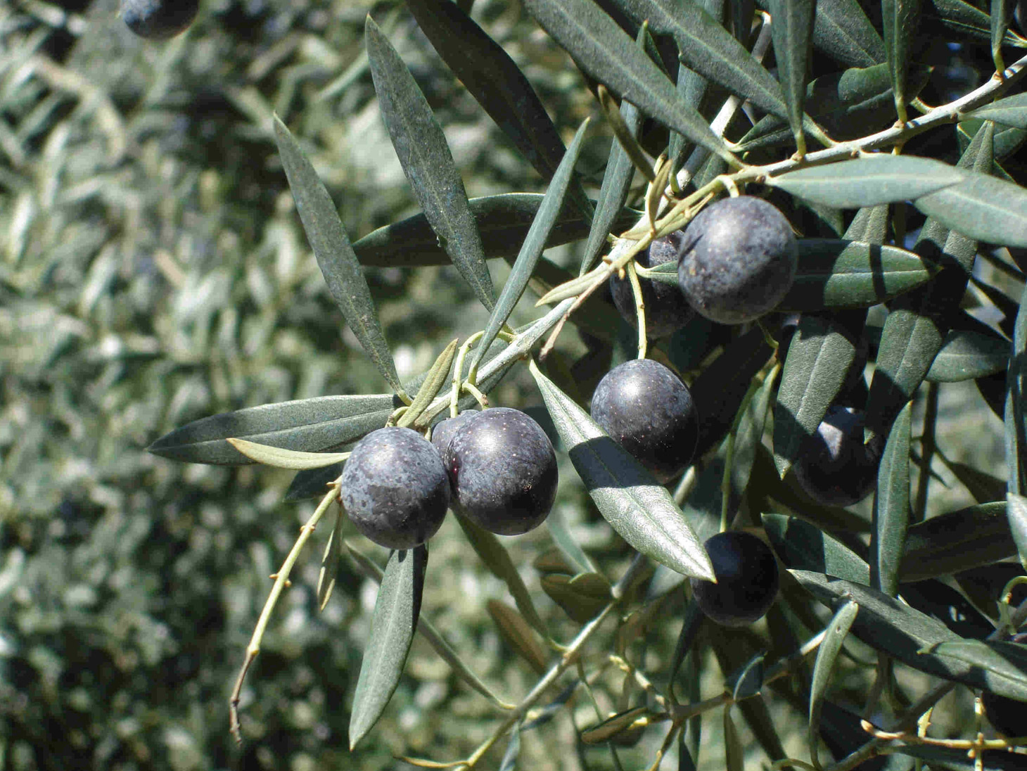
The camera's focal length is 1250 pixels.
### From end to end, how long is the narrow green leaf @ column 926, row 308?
4.6cm

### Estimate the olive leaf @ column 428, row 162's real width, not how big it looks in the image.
0.8cm

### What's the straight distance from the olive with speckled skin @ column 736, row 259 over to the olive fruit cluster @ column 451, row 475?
5.0cm

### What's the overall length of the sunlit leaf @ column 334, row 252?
4.5cm

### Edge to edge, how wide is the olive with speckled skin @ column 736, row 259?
1.6cm

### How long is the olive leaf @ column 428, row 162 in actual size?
4.8cm

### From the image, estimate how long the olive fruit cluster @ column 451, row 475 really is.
2.9cm

